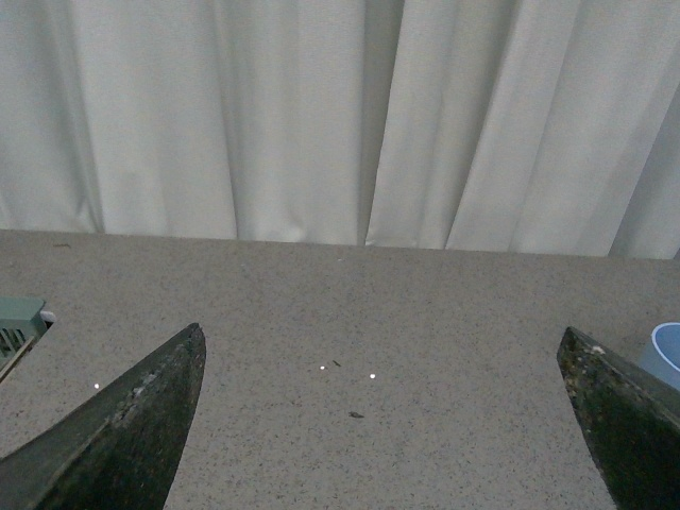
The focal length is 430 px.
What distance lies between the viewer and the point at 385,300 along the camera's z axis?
55.6 centimetres

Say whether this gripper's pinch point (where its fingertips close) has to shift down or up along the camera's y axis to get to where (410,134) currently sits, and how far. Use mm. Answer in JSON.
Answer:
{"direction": "up", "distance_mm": 185}

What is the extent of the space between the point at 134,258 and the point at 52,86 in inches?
9.58

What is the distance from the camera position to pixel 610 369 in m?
0.081

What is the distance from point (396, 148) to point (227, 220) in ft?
0.886

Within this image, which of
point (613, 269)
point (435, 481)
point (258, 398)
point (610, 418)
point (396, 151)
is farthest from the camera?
point (613, 269)

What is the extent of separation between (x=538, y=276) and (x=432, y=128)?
10.63 inches

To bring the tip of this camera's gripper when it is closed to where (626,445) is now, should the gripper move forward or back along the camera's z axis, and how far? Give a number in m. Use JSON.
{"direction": "back", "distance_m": 0.024}

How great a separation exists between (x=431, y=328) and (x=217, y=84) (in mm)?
403

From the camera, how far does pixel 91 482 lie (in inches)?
2.41

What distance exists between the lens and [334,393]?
42.6cm

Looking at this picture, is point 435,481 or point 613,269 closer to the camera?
point 435,481

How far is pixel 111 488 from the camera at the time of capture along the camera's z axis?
6.6 cm

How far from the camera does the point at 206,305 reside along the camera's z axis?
528mm

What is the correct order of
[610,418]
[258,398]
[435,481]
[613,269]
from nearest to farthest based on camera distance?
1. [610,418]
2. [435,481]
3. [258,398]
4. [613,269]

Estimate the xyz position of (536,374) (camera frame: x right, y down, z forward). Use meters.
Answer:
(0.215, 0.124, 0.461)

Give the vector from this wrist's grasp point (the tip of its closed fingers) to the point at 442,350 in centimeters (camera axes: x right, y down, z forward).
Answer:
(10.7, 8.3, 38.2)

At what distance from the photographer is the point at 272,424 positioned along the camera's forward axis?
0.392 m

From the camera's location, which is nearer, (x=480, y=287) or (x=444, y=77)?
(x=444, y=77)

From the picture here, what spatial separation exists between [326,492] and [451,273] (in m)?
0.366

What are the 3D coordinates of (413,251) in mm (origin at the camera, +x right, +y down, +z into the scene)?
(116, -16, 662)

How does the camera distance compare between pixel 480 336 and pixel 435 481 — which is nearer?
pixel 435 481

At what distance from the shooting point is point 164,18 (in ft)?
1.594

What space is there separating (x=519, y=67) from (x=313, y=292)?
1.223ft

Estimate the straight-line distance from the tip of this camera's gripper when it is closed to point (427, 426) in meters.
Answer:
0.336

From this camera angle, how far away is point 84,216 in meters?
0.645

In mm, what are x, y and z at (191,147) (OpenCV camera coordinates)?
(-200, -155, 572)
